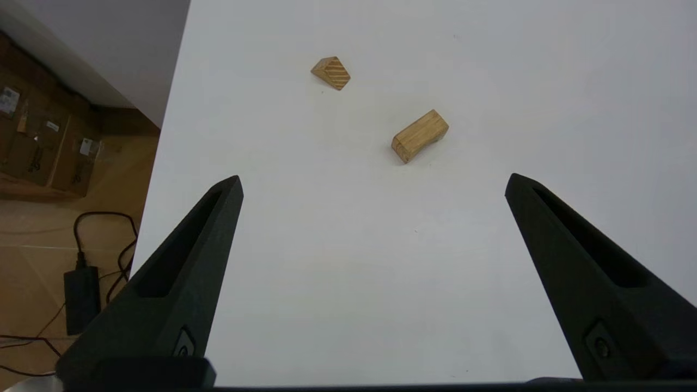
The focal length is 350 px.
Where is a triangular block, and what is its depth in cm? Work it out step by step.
Position in the image: (331, 72)
Opposite edges: (319, 60), (344, 85)
Size in pixels = √((344 - 319)² + (85 - 60)²) = 35 px
Physical size ≈ 4.5 cm
Distance from the camera = focal length · physical size / size in pixels = 350 · 4.5 / 35 = 45.0 cm
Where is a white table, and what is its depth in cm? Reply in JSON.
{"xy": [354, 283], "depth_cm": 38.5}
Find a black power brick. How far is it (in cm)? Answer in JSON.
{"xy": [81, 296], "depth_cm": 105.7}
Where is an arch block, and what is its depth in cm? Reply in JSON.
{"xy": [420, 135], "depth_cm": 40.2}
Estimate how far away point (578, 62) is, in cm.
47.1
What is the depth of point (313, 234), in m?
0.40
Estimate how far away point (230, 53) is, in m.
0.46
